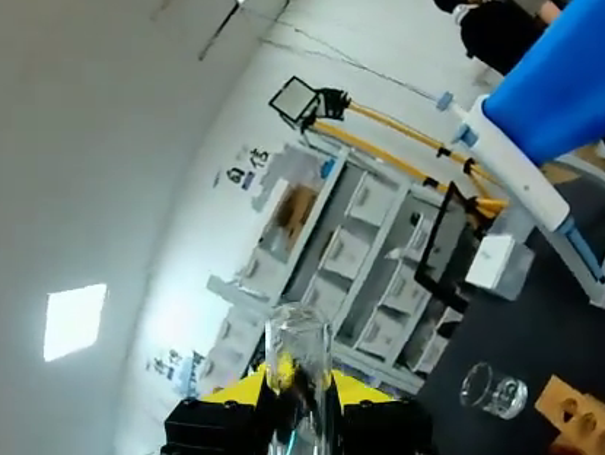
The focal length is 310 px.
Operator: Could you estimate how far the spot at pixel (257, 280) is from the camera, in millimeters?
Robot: 1914 millimeters.
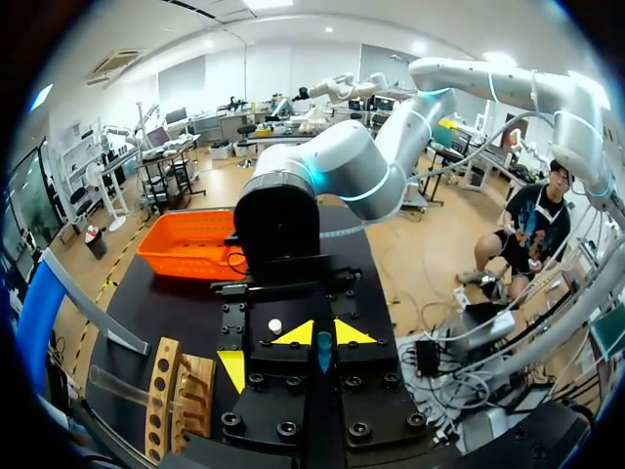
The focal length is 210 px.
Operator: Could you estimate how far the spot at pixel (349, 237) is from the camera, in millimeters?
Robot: 541 millimeters.
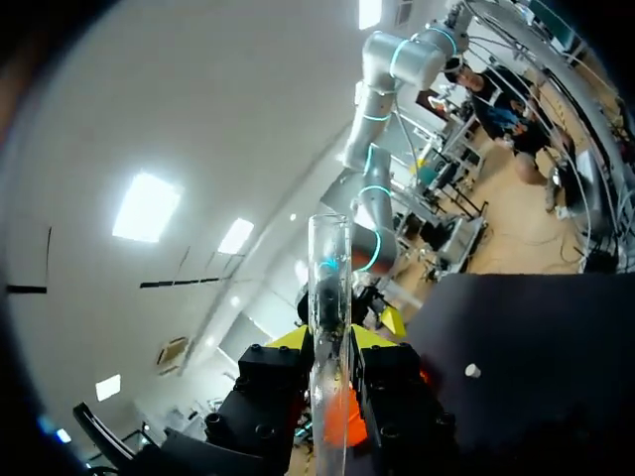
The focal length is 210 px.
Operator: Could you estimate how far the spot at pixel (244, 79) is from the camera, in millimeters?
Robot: 1317 millimeters.
